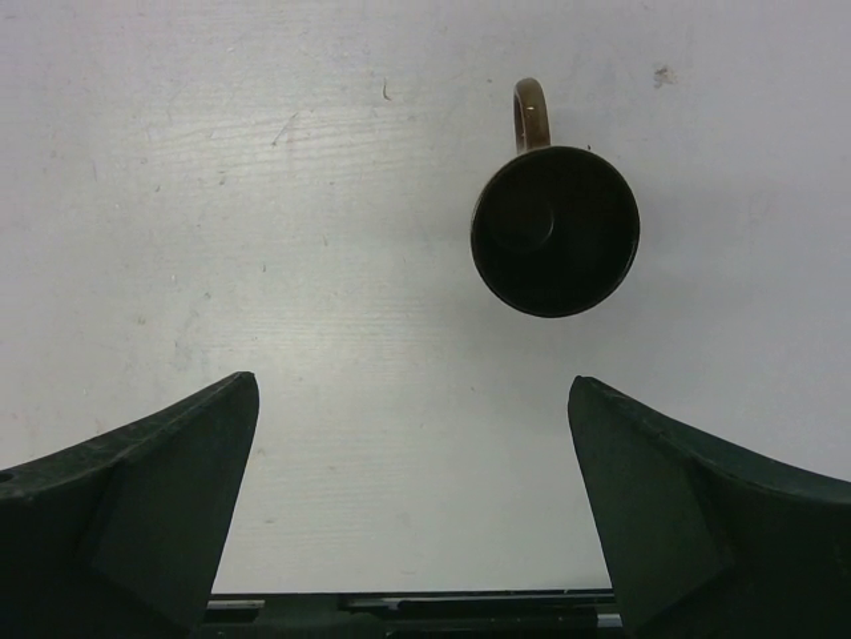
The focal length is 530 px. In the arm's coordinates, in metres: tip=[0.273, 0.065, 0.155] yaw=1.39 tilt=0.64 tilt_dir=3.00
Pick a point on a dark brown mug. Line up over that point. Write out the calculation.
Dark brown mug: at (553, 233)
Going straight down, the gripper lands at: (423, 289)
Offset right in the picture ~ 0.068 m
Offset up in the picture ~ 0.033 m
Picture right, in the arm's axes = (cos(yaw), sin(yaw)) = (cos(1.39), sin(1.39)) = (0.180, 0.984)
Picture up, in the arm's axes = (-sin(yaw), cos(yaw)) = (-0.984, 0.180)
Move = offset right * picture right + offset up * picture up = 0.068 * (0.180, 0.984) + 0.033 * (-0.984, 0.180) = (-0.020, 0.073) m
New position = tip + move = (0.273, 0.065) + (-0.020, 0.073) = (0.253, 0.138) m
Distance to move = sqrt((-0.020)**2 + 0.073**2) = 0.076 m
Lined up before the move (within 0.02 m)? 0.076 >= 0.02, so no
